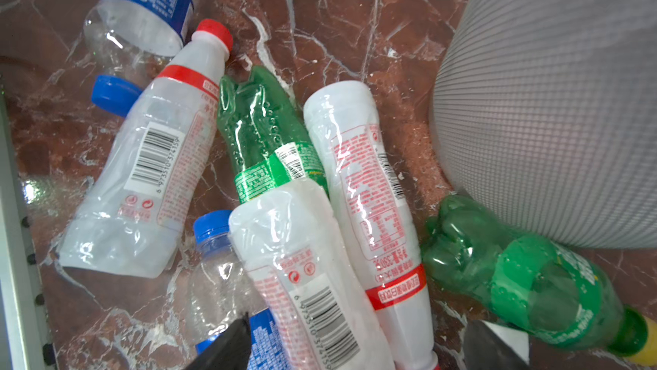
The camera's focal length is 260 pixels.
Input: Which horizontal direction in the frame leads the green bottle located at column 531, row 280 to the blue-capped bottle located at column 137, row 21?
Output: left
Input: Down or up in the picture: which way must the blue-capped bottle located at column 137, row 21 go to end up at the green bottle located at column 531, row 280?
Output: down
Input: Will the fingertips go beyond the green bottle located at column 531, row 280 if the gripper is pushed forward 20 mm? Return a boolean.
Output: false
